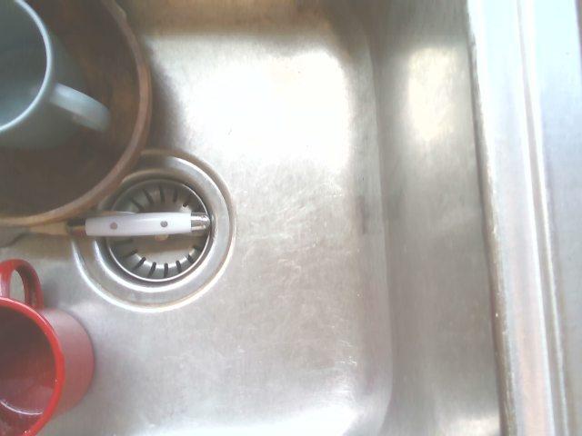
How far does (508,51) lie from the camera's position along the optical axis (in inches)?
8.14

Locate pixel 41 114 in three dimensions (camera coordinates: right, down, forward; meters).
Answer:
(-0.145, -0.057, 0.322)

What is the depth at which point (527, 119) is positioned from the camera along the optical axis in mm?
203

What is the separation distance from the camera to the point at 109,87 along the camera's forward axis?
0.391 meters

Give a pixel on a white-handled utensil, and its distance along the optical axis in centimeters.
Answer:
(146, 223), 39.3 centimeters

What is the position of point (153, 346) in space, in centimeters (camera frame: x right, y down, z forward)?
(-9.8, 9.5, 39.3)

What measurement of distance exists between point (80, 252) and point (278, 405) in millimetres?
179

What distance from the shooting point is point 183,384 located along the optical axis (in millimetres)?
390

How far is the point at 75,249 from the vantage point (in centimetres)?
39.9

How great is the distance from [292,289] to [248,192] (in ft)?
0.253

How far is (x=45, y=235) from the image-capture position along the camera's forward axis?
0.401 meters

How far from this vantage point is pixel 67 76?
34.0 centimetres

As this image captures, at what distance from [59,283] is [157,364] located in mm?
91

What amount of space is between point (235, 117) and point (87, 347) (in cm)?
19.2

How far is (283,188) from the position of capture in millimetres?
399
